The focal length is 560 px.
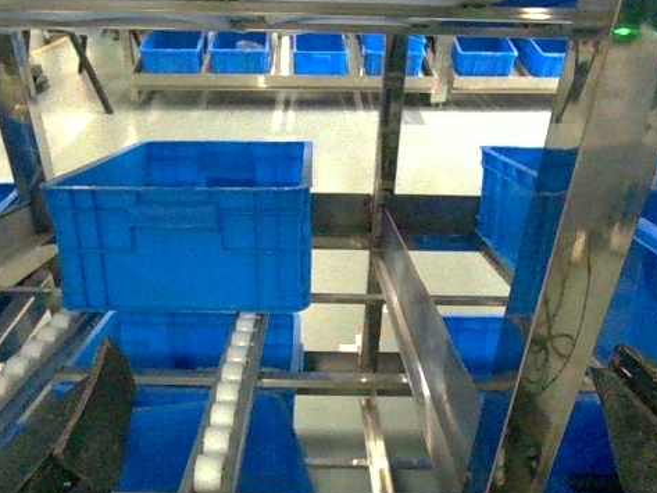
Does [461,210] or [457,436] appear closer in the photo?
[457,436]

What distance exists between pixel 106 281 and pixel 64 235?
7.3 centimetres

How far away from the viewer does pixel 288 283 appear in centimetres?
70.1

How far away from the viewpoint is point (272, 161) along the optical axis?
1.071 meters

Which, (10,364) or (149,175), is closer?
(10,364)

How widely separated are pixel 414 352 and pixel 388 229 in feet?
1.135

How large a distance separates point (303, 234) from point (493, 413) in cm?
37.9

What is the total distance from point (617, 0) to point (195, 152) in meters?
0.913

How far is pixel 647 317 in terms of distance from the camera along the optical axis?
0.520 m

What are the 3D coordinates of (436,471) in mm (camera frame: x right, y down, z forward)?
(102, 214, 532)

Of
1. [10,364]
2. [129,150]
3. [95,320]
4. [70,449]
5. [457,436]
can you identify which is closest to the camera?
[70,449]

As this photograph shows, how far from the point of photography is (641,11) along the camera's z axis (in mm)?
220

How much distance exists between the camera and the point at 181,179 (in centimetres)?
106.6

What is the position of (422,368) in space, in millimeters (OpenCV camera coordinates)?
(109, 143, 658)

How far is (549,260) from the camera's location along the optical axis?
27.9cm

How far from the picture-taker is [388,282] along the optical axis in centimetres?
92.4

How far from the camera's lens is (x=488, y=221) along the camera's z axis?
1.033 meters

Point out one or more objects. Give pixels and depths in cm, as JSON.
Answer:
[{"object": "divider plate", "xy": [420, 346], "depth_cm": 69.0}]
